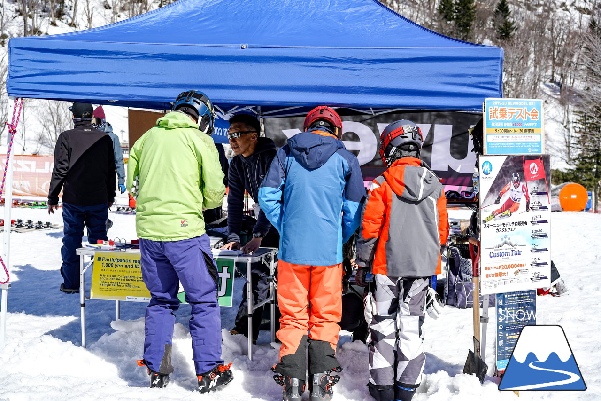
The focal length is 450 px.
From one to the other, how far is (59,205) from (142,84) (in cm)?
1121

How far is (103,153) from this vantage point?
16.9 feet

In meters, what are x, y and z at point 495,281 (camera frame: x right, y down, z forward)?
(1.28, 0.53, 2.95)

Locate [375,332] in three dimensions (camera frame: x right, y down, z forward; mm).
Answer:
(476, 830, 2840)

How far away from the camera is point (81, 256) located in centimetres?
372

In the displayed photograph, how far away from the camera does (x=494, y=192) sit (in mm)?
2936

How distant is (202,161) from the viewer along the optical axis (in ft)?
9.59

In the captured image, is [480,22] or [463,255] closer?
[463,255]

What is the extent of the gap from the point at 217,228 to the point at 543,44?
45.3m

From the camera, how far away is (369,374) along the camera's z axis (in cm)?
341

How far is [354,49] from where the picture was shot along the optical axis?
332cm

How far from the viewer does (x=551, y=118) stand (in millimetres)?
38094

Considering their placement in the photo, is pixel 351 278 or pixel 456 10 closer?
pixel 351 278

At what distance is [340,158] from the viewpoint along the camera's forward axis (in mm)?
2938

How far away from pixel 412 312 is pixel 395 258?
1.21 feet

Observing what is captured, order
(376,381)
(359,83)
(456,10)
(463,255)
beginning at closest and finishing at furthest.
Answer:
1. (376,381)
2. (359,83)
3. (463,255)
4. (456,10)

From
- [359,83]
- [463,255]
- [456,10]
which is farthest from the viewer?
[456,10]

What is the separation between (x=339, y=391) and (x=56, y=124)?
87.8 feet

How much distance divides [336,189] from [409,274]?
698 mm

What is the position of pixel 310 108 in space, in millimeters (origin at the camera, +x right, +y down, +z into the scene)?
(126, -1147, 5633)

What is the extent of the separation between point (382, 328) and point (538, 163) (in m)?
1.52

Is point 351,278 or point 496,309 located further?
point 351,278

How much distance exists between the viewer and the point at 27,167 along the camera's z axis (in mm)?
14641
